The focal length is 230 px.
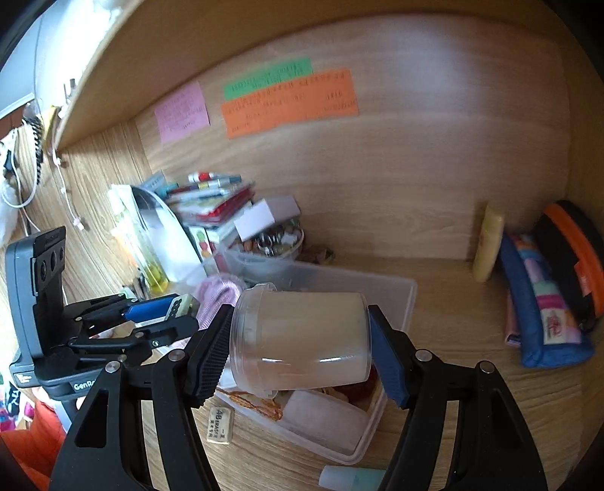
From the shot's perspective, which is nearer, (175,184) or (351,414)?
(351,414)

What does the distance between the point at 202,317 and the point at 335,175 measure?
0.25 m

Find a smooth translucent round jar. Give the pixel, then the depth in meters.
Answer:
[302,340], 0.100 meters

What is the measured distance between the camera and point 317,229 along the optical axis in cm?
37.3

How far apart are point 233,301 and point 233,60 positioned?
338 mm

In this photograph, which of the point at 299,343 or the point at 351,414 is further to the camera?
the point at 351,414

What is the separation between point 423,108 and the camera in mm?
210

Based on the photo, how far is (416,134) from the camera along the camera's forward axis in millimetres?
233

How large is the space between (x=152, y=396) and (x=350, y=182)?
0.32 metres

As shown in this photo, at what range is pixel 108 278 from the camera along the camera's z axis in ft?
1.22

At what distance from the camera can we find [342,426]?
0.12m

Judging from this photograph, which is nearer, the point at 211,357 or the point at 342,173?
the point at 211,357

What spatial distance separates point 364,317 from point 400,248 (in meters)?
0.26

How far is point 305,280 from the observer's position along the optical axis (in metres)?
0.26

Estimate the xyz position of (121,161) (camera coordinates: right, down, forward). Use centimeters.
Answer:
(-38.8, -19.5, 37.3)

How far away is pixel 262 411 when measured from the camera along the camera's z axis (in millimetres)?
131

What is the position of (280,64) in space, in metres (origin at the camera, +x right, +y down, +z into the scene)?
(-0.024, -0.248, 0.236)

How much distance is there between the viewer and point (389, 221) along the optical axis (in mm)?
316
